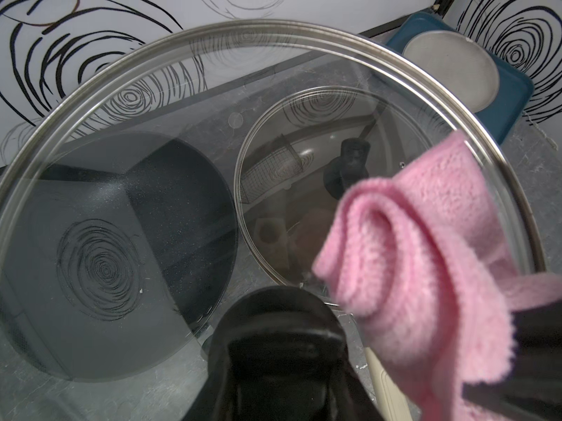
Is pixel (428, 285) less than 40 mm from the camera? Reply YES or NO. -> NO.
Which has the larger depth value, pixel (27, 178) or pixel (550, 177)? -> pixel (550, 177)
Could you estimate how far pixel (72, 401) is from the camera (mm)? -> 333
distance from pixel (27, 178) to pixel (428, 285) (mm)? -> 212
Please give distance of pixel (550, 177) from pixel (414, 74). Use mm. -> 530
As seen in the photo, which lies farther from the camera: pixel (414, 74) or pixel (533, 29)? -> pixel (533, 29)
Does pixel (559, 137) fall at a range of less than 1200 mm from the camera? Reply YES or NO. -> YES.
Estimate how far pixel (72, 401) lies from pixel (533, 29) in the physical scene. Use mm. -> 1021
